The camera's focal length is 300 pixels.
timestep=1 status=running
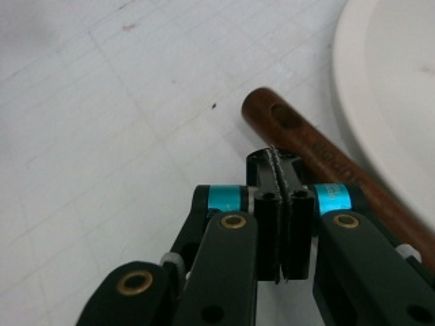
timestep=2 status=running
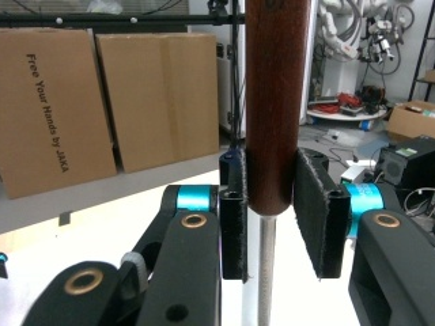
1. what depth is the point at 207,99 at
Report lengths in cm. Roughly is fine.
~221 cm.
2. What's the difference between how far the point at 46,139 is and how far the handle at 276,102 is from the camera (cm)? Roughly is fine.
~178 cm.
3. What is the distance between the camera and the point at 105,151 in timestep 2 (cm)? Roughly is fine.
~205 cm.
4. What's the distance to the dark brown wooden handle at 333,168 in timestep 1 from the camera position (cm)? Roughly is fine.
~9 cm.
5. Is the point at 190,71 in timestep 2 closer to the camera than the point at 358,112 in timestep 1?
No.
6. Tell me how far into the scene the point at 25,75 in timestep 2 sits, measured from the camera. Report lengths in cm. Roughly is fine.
~169 cm.
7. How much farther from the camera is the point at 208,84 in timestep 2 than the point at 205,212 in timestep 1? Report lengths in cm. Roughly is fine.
209 cm.
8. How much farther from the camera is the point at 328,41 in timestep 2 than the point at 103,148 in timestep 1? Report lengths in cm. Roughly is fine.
236 cm.
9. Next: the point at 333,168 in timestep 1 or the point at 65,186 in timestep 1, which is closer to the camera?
The point at 333,168 in timestep 1.
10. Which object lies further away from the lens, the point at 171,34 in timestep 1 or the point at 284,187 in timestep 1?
The point at 171,34 in timestep 1.
